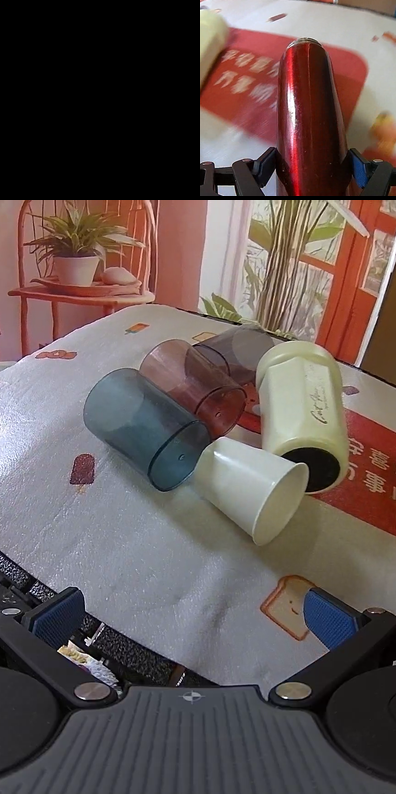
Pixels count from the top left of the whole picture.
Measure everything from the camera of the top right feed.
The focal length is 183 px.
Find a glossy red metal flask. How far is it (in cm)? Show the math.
Pixel: (310, 109)
Edge pixels: (277, 120), (342, 119)
Span in the image = sqrt((342 - 277)^2 + (120 - 119)^2) = 65 px
Actual span: about 4.7 cm
Distance from the camera = focal length * actual span / span in the image = 183 * 4.7 / 65 = 13.2 cm
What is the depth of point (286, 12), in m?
0.34
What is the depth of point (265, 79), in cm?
23.7
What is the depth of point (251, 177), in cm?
7.6
